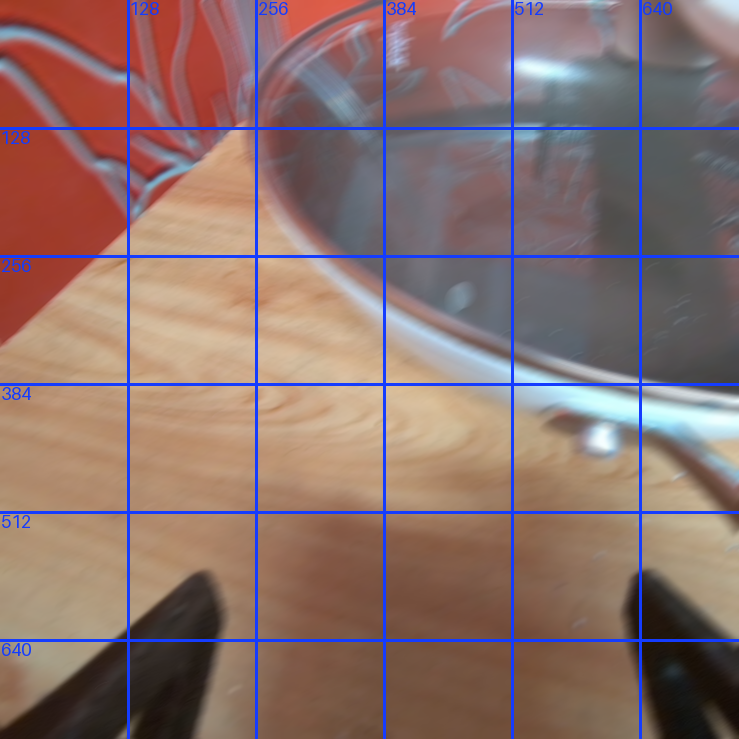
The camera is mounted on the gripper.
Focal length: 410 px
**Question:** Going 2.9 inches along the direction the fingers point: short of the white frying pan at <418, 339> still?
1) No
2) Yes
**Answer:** 1)

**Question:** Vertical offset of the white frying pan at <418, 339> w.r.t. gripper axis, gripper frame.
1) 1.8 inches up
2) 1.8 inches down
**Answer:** 1)

